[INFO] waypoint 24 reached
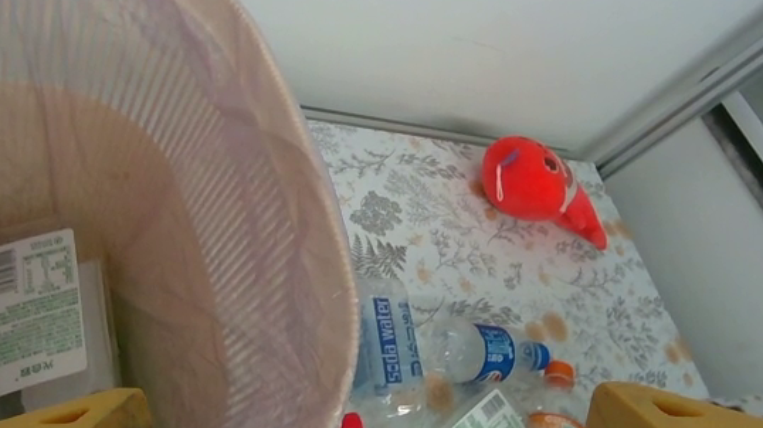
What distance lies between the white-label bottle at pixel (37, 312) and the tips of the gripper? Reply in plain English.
Around 293 mm to the white-label bottle at pixel (37, 312).
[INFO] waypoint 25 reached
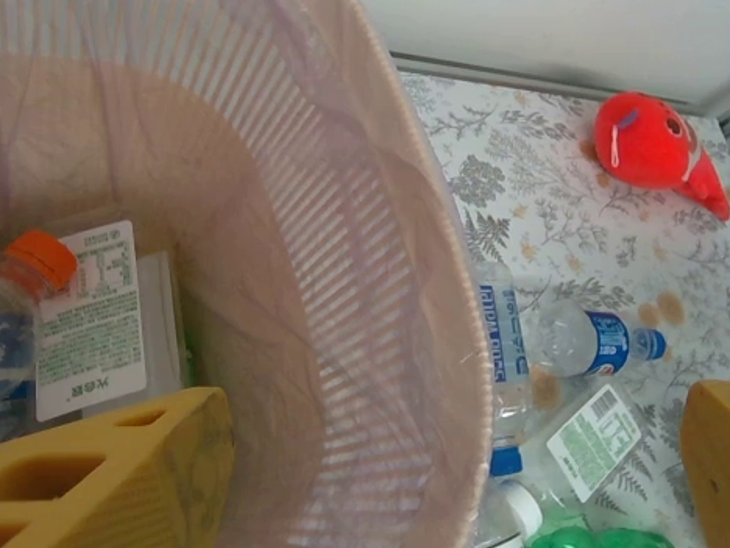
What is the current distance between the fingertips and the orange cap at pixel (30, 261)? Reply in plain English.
Looks like 280 mm.
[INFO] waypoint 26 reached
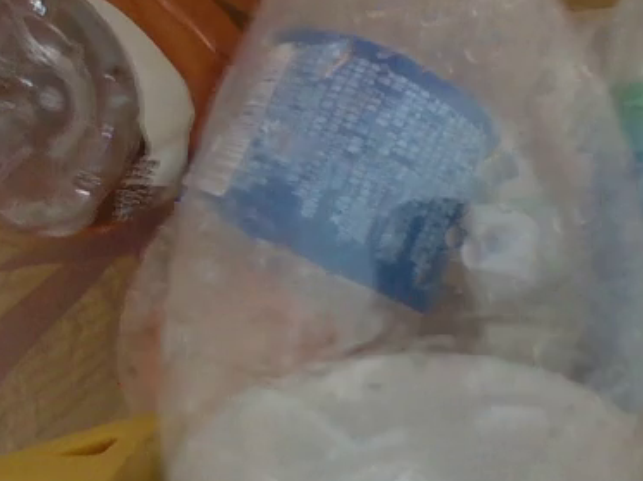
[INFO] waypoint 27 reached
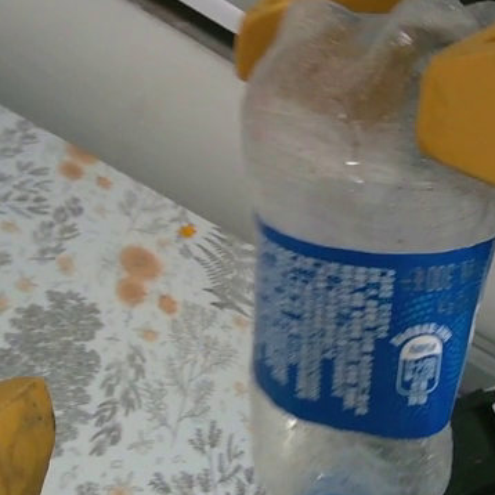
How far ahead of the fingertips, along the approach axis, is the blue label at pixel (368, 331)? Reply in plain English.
The blue label at pixel (368, 331): 18 mm.
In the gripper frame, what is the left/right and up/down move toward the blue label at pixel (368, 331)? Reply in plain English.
Needs 17 mm to the right and 1 mm up to point at the blue label at pixel (368, 331).
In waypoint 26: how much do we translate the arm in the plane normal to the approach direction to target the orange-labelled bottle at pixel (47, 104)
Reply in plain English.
Just 73 mm to the left and 29 mm up.
